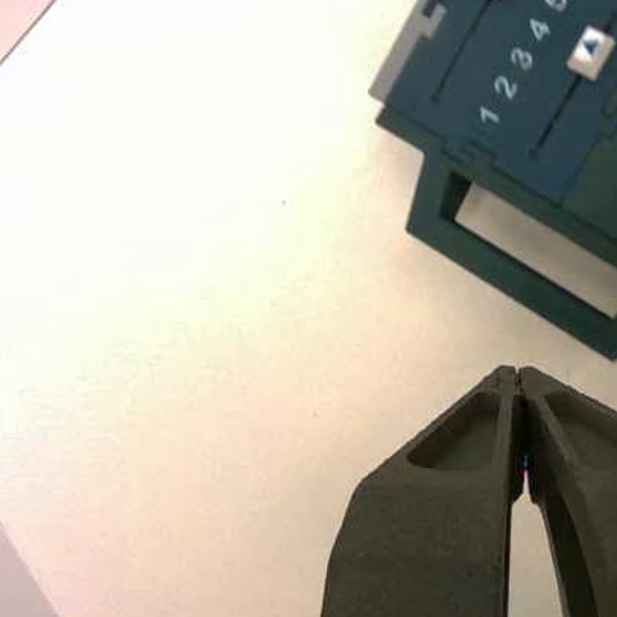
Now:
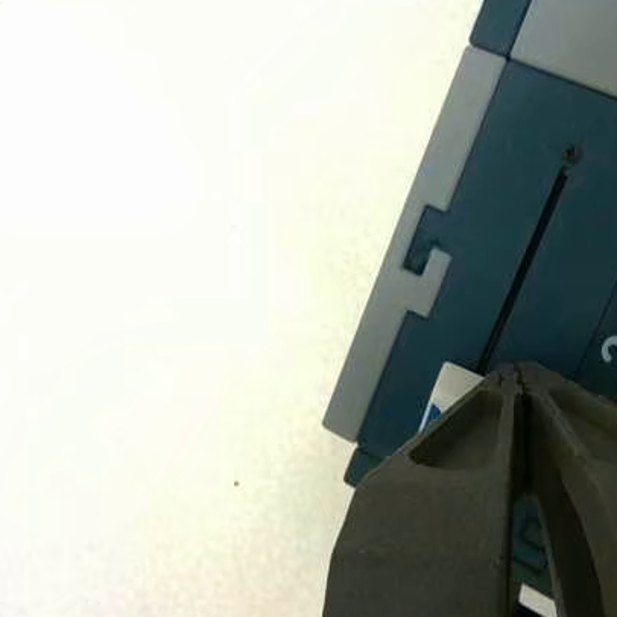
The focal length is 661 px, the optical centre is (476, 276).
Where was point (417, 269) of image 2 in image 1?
[428, 14]
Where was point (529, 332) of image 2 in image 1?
[478, 46]
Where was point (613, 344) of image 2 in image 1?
[516, 52]
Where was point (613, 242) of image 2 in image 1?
[523, 5]
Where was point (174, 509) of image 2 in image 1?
[238, 219]
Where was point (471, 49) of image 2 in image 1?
out of view
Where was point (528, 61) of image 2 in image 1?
out of view
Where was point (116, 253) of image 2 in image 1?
[224, 48]
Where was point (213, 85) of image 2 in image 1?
out of view
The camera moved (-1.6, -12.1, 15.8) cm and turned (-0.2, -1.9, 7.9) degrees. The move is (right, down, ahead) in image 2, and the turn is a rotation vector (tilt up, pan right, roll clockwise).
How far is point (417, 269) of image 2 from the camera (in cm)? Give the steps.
In image 1: (428, 14)
Lens distortion: small
Corrected for the turn = (428, 14) rotated by (0.2, 1.9, -7.9) degrees = (414, 20)
Shift in y = 20 − 269 = -249 px
Pixels from centre = 20 − 276 = -256 px
Depth = (focal length × move down − pixels from centre × move ahead) ÷ shift = (661 × (-12.1) − (-256) × 15.8) ÷ (-249) = (-7998.1 − (-4044.8)) ÷ (-249) = -3953.3 ÷ (-249) = 15.9 cm
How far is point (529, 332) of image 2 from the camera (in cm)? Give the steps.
In image 1: (478, 46)
Lens distortion: small
Corrected for the turn = (478, 46) rotated by (0.2, 1.9, -7.9) degrees = (468, 44)
Shift in y = 44 − 332 = -288 px
Pixels from centre = 44 − 276 = -232 px
Depth = (focal length × move down − pixels from centre × move ahead) ÷ shift = (661 × (-12.1) − (-232) × 15.8) ÷ (-288) = (-7998.1 − (-3665.6)) ÷ (-288) = -4332.5 ÷ (-288) = 15.0 cm
